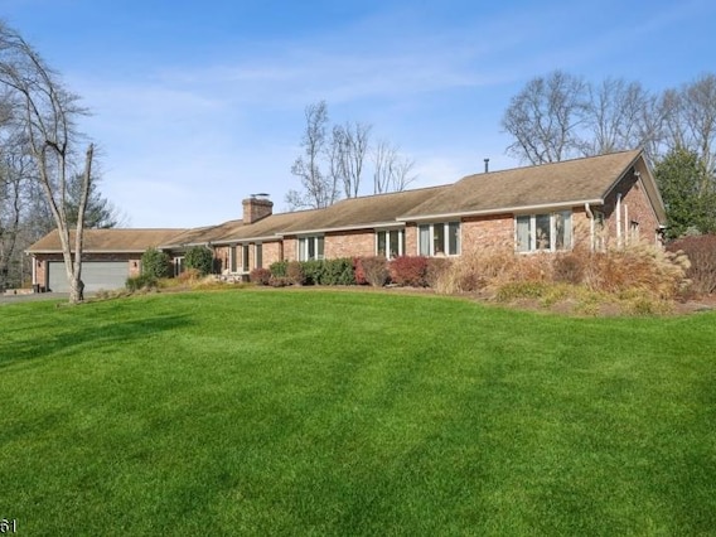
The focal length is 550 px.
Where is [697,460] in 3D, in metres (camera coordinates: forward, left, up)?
(4.30, -2.65, -1.50)

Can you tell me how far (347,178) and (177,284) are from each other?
26760mm

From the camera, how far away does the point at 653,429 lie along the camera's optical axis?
495 cm

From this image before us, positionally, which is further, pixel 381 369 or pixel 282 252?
pixel 282 252

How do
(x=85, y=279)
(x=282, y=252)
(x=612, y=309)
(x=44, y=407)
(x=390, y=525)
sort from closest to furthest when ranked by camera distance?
(x=390, y=525) → (x=44, y=407) → (x=612, y=309) → (x=282, y=252) → (x=85, y=279)

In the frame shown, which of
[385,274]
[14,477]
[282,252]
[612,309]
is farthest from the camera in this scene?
[282,252]

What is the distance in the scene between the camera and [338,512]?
3.63 m

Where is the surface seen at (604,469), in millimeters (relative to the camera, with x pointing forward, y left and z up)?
(4186, -1871, -1527)

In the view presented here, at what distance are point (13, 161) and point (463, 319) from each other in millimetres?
42563

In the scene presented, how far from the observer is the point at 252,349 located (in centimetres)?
851

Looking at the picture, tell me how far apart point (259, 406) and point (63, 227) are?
719 inches

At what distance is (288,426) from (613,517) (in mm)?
2812

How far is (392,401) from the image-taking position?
5801 millimetres

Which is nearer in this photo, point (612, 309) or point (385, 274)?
point (612, 309)

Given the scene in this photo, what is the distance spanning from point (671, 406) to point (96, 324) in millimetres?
10961

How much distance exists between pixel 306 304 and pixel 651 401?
30.7ft

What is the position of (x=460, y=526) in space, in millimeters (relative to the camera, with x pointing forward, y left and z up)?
(3442, -643, -1614)

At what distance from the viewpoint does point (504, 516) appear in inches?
140

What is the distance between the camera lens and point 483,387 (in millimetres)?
6225

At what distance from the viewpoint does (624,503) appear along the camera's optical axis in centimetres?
368

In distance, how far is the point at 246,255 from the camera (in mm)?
31379

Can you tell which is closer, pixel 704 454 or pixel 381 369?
pixel 704 454

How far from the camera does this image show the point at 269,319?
451 inches
